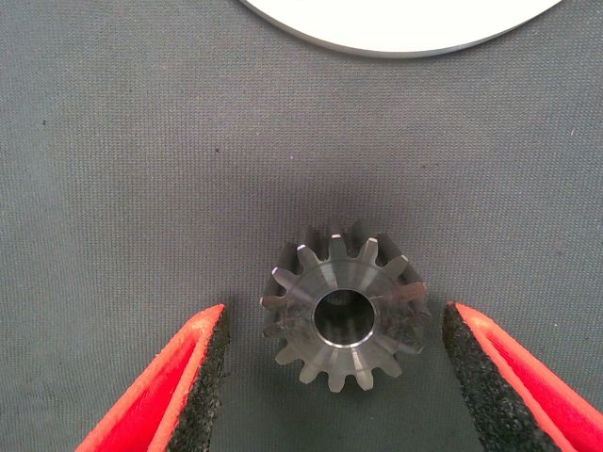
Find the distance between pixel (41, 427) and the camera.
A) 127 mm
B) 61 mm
A
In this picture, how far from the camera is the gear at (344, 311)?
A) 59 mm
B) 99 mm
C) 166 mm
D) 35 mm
B
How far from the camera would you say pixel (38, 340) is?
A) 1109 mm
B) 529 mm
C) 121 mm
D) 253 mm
C
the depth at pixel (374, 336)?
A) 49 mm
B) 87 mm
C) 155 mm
B
